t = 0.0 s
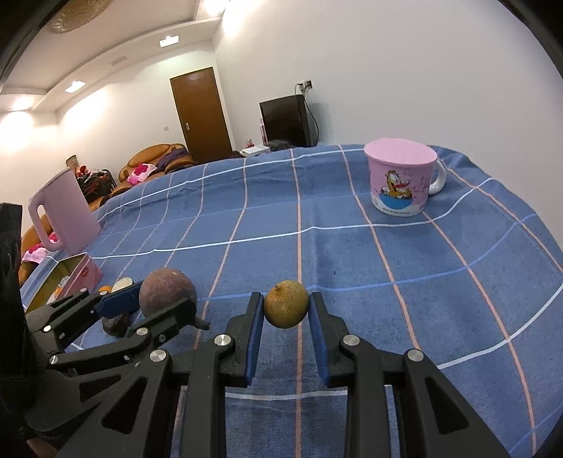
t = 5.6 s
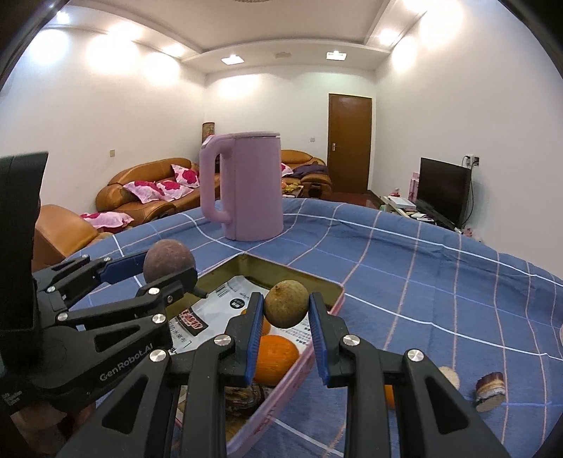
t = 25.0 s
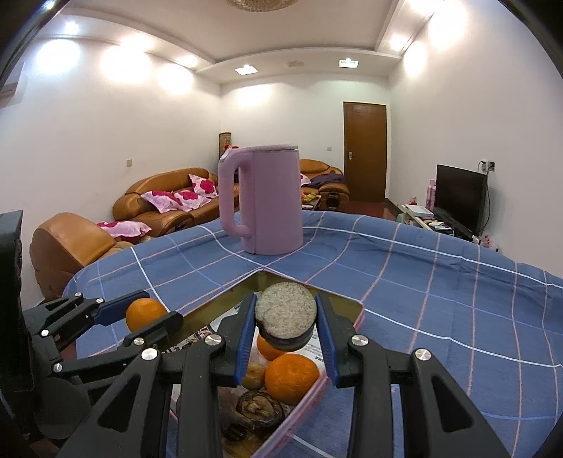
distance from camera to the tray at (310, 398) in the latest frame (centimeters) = 12.3
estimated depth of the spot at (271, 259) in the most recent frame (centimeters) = 41.1
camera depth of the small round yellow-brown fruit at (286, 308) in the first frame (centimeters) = 10.7
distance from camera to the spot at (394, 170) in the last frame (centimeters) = 354.5
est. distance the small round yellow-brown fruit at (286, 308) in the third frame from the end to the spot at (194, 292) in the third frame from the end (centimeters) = 8.0
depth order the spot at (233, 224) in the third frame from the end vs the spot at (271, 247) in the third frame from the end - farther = spot at (233, 224) in the third frame from the end
